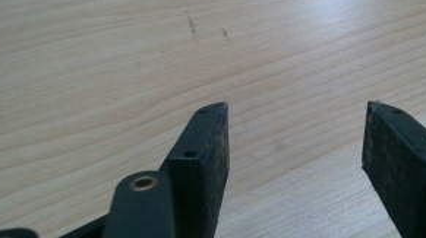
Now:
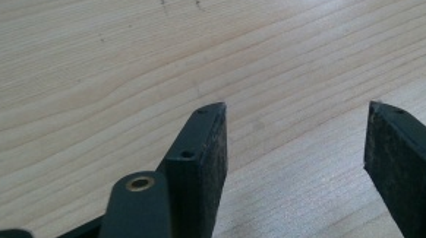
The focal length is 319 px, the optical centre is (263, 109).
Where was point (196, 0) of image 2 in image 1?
[224, 31]
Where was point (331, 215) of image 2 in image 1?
[344, 231]
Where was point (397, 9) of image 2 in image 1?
[406, 48]
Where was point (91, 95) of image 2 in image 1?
[128, 112]
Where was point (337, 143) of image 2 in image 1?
[350, 166]
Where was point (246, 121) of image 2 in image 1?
[268, 143]
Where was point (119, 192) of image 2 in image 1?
on the gripper
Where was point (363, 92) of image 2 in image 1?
hidden
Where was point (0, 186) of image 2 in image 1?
[45, 189]
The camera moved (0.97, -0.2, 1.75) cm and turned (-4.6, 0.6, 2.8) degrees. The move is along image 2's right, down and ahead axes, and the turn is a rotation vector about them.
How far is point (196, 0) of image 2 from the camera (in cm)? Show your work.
In image 1: (224, 31)
Lens distortion: small
With the camera's turn undone = (224, 31) rotated by (4.6, -0.6, -2.8) degrees = (215, 5)
Disparity in x = 215 − 196 = 19 px
Pixels from centre = 215 − 263 = -48 px
Depth = (focal length × move right − pixels from centre × move ahead) ÷ disparity = (319 × 0.97 − (-48) × 1.75) ÷ 19 = (309.43 − (-84)) ÷ 19 = 393.43 ÷ 19 = 20.7 cm
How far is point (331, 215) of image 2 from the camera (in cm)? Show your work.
In image 1: (344, 231)
Lens distortion: small
With the camera's turn undone = (344, 231) rotated by (4.6, -0.6, -2.8) degrees = (343, 198)
Disparity in y = 198 − 215 = -17 px
Pixels from centre = 198 − 109 = 89 px
Depth = (focal length × move down − pixels from centre × move ahead) ÷ disparity = (319 × (-0.2) − 89 × 1.75) ÷ (-17) = (-63.8 − 155.75) ÷ (-17) = -219.55 ÷ (-17) = 12.9 cm
